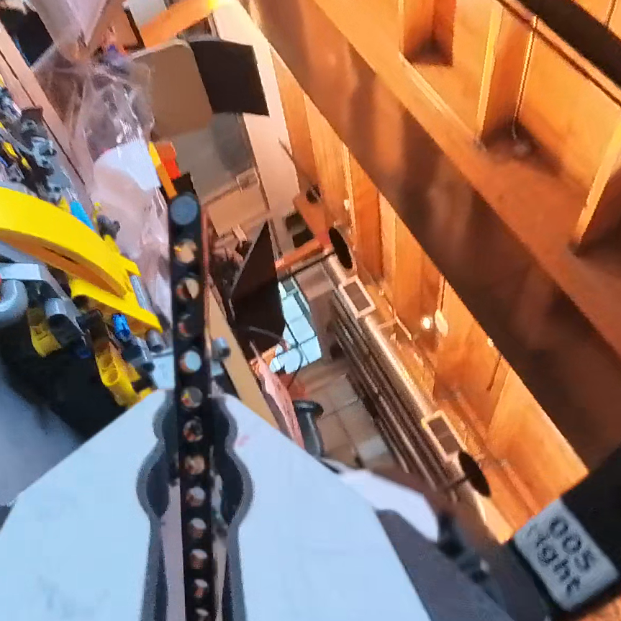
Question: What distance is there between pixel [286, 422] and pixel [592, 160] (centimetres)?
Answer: 455.1 centimetres

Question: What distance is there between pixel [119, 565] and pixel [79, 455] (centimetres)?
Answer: 3.0 centimetres

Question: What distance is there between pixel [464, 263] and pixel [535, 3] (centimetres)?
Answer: 163.6 centimetres

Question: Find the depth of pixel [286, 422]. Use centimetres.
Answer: 85.6 centimetres

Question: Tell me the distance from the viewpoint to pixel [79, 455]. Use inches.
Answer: 3.8 inches

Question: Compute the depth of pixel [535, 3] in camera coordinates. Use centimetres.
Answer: 405.6 centimetres

